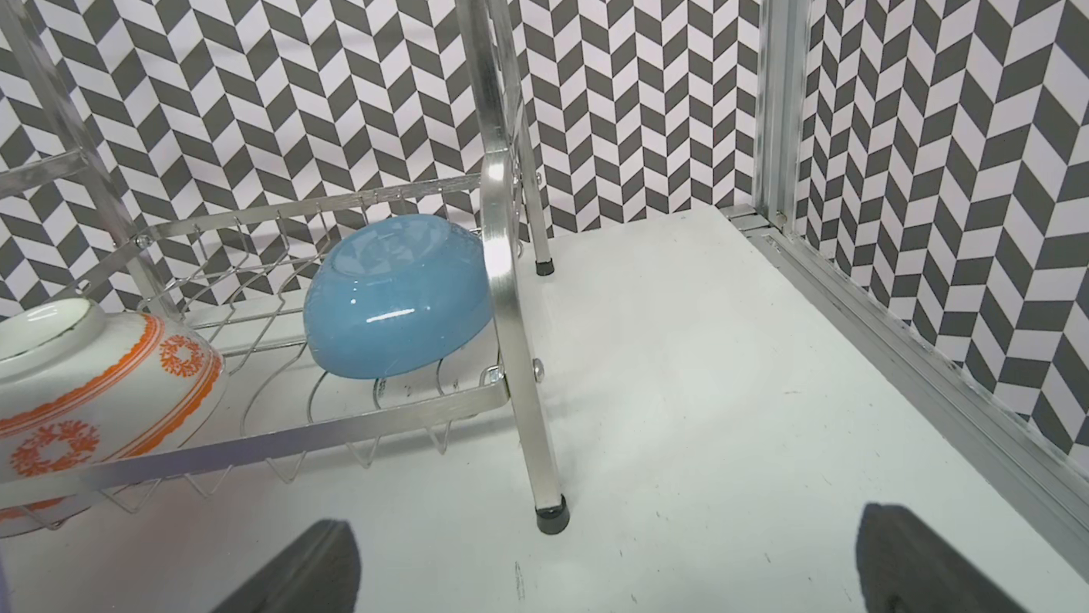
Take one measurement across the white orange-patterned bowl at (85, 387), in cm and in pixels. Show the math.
Actual size ~ 7.9 cm
Edge pixels: (65, 298), (97, 461)
Apparent size = sqrt((97 - 65)**2 + (461 - 298)**2) = 166 px
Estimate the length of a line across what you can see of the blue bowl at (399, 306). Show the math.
Actual size ~ 8.6 cm
Edge pixels: (381, 221), (408, 372)
Apparent size = sqrt((408 - 381)**2 + (372 - 221)**2) = 153 px
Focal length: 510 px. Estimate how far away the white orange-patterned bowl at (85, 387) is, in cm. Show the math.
Depth = focal length * actual size / apparent size = 510 * 7.9 / 166 = 24.3 cm
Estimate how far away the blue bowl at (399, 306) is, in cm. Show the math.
Depth = focal length * actual size / apparent size = 510 * 8.6 / 153 = 28.7 cm
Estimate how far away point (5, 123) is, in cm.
40.5
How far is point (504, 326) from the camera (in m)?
0.199
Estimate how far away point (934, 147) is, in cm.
36.4
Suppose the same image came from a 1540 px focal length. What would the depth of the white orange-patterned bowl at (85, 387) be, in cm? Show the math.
Depth = focal length * actual size / apparent size = 1540 * 7.9 / 166 = 73.3 cm
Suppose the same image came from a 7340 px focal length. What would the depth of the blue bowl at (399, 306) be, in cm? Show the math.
Depth = focal length * actual size / apparent size = 7340 * 8.6 / 153 = 412.6 cm
